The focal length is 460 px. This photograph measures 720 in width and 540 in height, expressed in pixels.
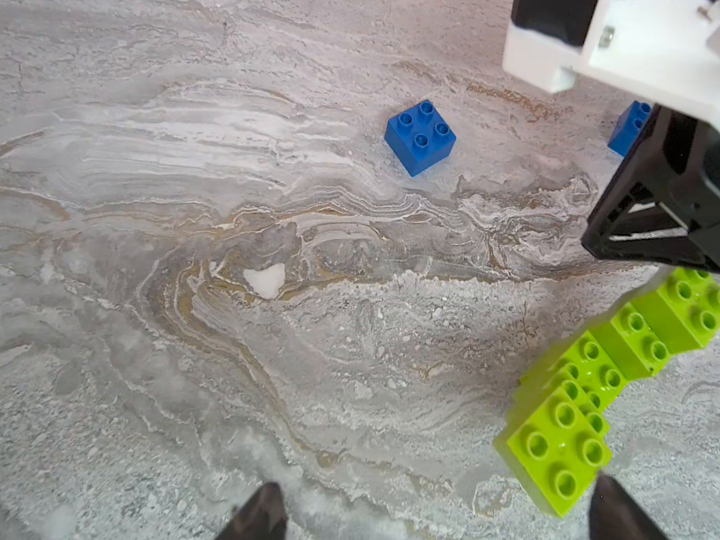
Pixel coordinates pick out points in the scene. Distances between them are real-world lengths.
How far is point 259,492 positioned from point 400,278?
0.597 feet

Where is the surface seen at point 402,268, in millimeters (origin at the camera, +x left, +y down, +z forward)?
(-26, -1, 272)

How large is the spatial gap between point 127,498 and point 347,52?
264 millimetres

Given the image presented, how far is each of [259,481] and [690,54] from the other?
9.92 inches

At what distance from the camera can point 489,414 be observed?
0.251 meters

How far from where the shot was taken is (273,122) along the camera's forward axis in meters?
0.295

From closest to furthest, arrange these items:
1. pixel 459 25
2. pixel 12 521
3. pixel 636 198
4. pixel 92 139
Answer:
pixel 636 198, pixel 12 521, pixel 92 139, pixel 459 25

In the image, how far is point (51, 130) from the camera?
0.282 metres

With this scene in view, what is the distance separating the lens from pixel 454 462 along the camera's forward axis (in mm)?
243

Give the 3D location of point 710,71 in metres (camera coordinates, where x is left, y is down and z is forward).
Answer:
(-0.130, -0.069, 0.148)

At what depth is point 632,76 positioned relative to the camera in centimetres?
15.4

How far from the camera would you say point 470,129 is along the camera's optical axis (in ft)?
1.002

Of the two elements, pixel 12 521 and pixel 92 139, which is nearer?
pixel 12 521

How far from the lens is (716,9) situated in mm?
154

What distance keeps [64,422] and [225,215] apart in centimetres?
11.4

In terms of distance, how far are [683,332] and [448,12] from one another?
0.267m

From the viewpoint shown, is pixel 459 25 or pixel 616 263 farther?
pixel 459 25

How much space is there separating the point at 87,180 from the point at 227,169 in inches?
2.73

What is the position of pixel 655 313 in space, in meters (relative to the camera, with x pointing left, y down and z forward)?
(-0.138, 0.019, 0.197)

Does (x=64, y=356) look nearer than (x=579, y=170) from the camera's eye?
Yes

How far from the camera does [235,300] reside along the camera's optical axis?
26.1cm

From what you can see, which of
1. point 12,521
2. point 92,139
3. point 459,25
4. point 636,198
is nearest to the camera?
point 636,198

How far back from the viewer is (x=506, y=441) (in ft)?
0.573
